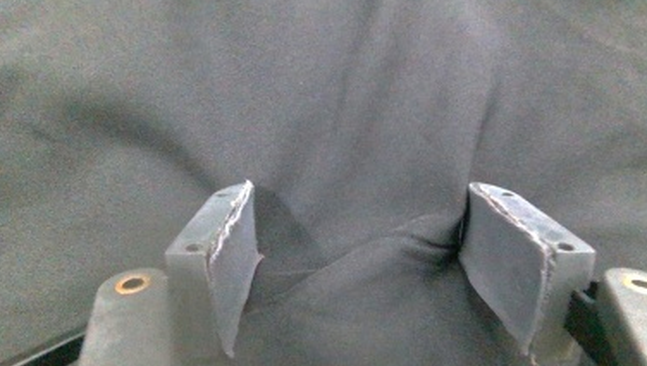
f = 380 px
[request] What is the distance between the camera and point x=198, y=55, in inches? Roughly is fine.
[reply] Roughly 5 in.
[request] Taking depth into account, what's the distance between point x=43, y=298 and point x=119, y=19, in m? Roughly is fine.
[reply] I'd say 0.11 m.
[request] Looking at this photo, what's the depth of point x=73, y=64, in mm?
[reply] It's 140 mm away.
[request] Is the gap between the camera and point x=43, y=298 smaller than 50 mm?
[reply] No.
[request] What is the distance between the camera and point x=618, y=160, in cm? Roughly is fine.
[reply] Looks like 13 cm.
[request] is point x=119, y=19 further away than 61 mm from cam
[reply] Yes.
